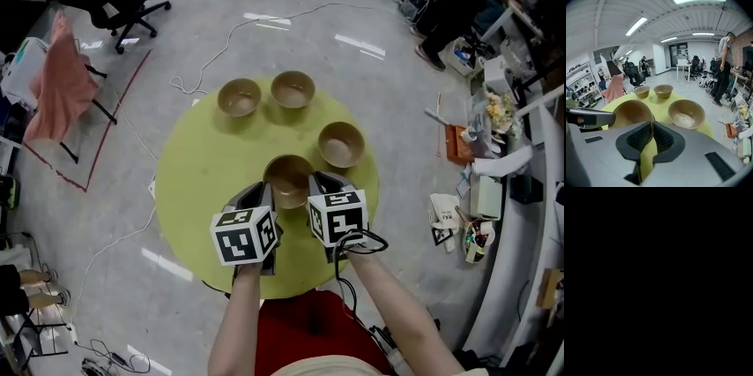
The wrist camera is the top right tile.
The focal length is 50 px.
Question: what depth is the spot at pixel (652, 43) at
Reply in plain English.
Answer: The distance from the camera to the spot at pixel (652, 43) is 318 cm.

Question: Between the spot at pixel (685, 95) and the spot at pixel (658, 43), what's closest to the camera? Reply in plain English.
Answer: Of the spot at pixel (685, 95) and the spot at pixel (658, 43), the one in front from the camera's view is the spot at pixel (685, 95).

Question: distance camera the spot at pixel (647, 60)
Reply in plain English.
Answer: Relative to the camera, the spot at pixel (647, 60) sits at a depth of 392 cm.

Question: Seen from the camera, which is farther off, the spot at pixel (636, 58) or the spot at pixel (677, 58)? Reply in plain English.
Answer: Given the spot at pixel (636, 58) and the spot at pixel (677, 58), the farther one from the lens is the spot at pixel (636, 58).

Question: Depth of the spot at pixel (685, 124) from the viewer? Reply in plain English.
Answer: Judging by eye, the spot at pixel (685, 124) is 17 cm from the camera.

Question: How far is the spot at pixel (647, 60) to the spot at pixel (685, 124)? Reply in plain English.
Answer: The spot at pixel (685, 124) lies at a distance from the spot at pixel (647, 60) of about 473 cm.

